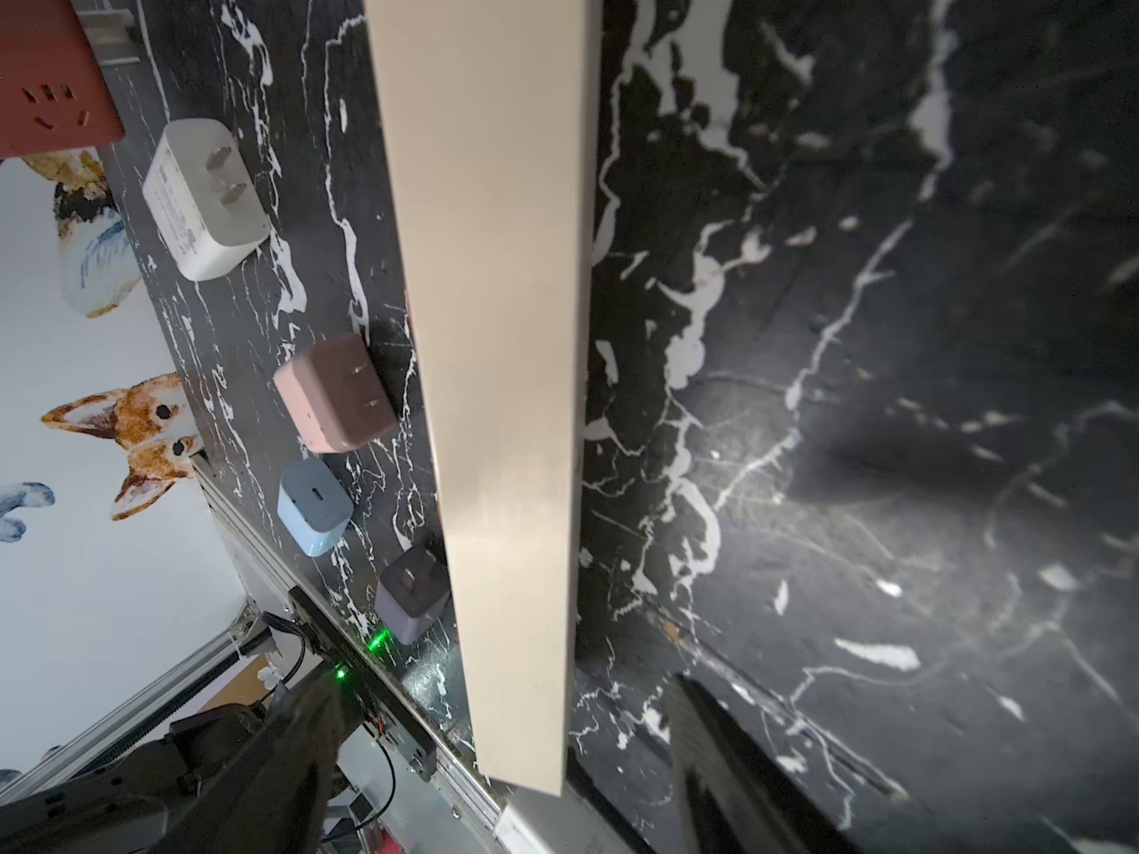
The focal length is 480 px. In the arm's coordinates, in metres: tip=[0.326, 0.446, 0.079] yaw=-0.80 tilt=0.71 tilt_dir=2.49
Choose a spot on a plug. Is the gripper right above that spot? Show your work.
Plug: pixel (197, 185)
Where the gripper would land: (655, 523)
Gap right in the picture ~ -0.198 m
Gap up in the picture ~ 0.070 m
Picture right, in the arm's axes = (cos(yaw), sin(yaw)) = (cos(-0.80), sin(-0.80)) = (0.697, -0.717)
Picture up, in the arm's axes = (-sin(yaw), cos(yaw)) = (0.717, 0.697)
Move = gap right * picture right + gap up * picture up = -0.198 * (0.697, -0.717) + 0.070 * (0.717, 0.697) = (-0.088, 0.191) m
Goal = tip + move = (0.326, 0.446) + (-0.088, 0.191) = (0.238, 0.637) m
Length of the move = sqrt((-0.088)**2 + 0.191**2) = 0.210 m
Lined up (within 0.02 m)? 0.210 >= 0.02, so no
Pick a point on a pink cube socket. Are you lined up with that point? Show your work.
Pink cube socket: pixel (330, 386)
Where the gripper would land: (655, 523)
Gap right in the picture ~ -0.127 m
Gap up in the picture ~ 0.007 m
Picture right, in the arm's axes = (cos(yaw), sin(yaw)) = (cos(-0.80), sin(-0.80)) = (0.697, -0.717)
Picture up, in the arm's axes = (-sin(yaw), cos(yaw)) = (0.717, 0.697)
Move = gap right * picture right + gap up * picture up = -0.127 * (0.697, -0.717) + 0.007 * (0.717, 0.697) = (-0.084, 0.096) m
Goal = tip + move = (0.326, 0.446) + (-0.084, 0.096) = (0.242, 0.542) m
Length of the move = sqrt((-0.084)**2 + 0.096**2) = 0.128 m
Lined up (within 0.02 m)? 0.128 >= 0.02, so no
